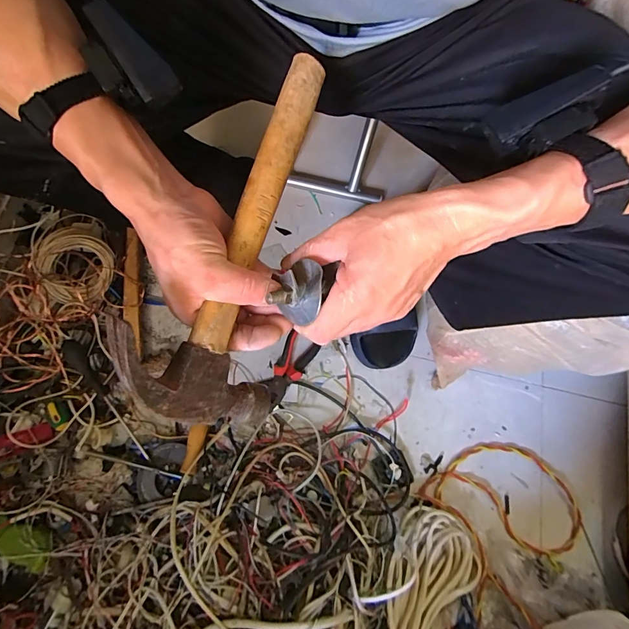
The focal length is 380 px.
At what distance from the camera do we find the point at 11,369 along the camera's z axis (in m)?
0.54

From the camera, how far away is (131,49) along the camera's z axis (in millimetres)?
230

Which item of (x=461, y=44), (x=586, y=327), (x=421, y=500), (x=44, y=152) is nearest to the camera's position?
(x=44, y=152)

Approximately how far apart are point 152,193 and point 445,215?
201 millimetres

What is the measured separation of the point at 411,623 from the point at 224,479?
306 mm

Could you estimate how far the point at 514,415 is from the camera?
2.270 ft

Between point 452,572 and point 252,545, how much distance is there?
293mm

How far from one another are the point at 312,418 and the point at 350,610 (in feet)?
0.76

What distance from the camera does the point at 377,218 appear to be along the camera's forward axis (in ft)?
0.86

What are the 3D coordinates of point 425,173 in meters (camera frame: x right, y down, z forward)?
(0.218, -0.286, 0.757)

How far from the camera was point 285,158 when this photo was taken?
0.29 meters

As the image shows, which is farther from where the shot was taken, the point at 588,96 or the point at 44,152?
the point at 44,152

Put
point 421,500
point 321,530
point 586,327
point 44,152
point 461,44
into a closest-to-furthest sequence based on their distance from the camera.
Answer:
point 44,152
point 461,44
point 586,327
point 321,530
point 421,500

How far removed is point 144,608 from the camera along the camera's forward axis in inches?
20.61

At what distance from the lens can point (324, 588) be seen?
50.0cm

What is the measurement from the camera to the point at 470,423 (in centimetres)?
68.0

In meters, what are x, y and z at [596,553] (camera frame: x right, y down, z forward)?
(0.421, 0.354, 0.666)

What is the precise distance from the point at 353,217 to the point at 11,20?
0.26m

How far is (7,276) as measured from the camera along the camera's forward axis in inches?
22.45

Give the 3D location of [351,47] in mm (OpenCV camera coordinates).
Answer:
(33, -249, 332)

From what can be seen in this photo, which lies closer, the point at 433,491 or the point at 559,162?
the point at 559,162

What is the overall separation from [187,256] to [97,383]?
0.44 metres

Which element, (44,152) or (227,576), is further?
(227,576)
